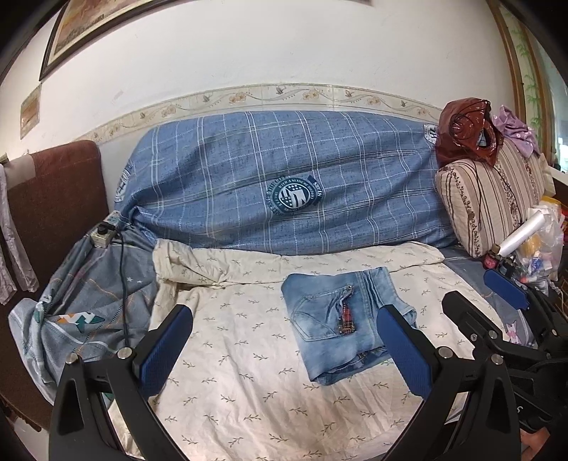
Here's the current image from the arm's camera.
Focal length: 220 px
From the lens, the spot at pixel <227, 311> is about 17.9 inches away.
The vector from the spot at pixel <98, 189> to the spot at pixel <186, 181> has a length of 23.9 inches.
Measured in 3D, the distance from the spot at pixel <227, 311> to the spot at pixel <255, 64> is 35.5 inches.
